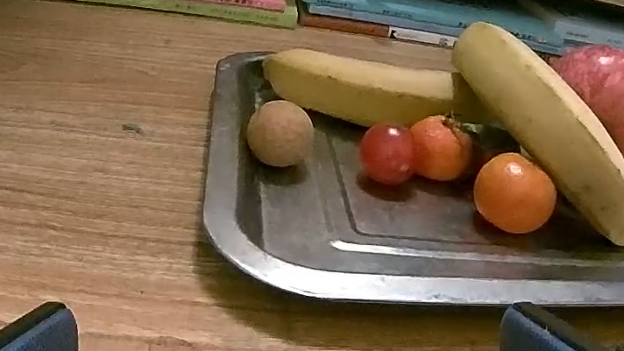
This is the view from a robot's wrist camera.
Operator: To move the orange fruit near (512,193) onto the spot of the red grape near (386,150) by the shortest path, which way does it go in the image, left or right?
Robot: left
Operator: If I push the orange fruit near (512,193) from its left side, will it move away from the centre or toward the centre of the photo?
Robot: away from the centre
